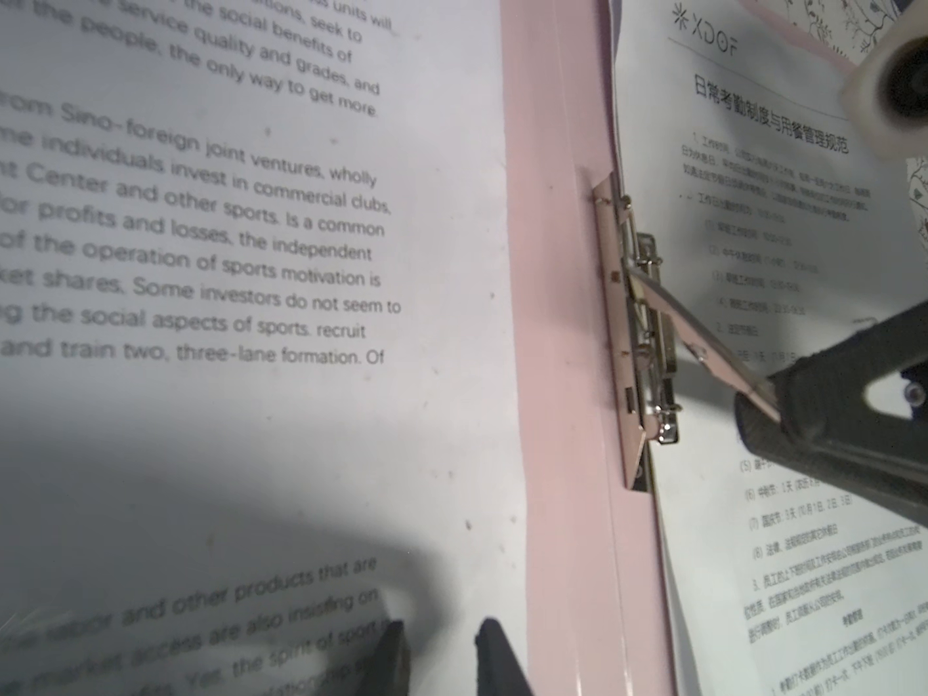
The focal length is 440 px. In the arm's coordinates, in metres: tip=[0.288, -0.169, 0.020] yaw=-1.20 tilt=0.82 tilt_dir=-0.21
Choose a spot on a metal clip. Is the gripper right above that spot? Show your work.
Metal clip: pixel (638, 327)
Spot straight below the gripper: (424, 642)
Gap right in the picture ≈ 0.069 m
Gap up in the picture ≈ 0.076 m
Picture right, in the arm's axes = (cos(yaw), sin(yaw)) = (cos(-1.20), sin(-1.20)) = (0.362, -0.932)
Picture up, in the arm's axes = (-sin(yaw), cos(yaw)) = (0.932, 0.362)
Move = gap right × picture right + gap up × picture up = 0.069 × (0.362, -0.932) + 0.076 × (0.932, 0.362) = (0.096, -0.037) m
Goal = tip + move = (0.288, -0.169) + (0.096, -0.037) = (0.384, -0.206) m
Distance to move = √(0.096² + (-0.037)²) = 0.103 m
Lined up (within 0.02 m)? 0.103 ≥ 0.02, so no
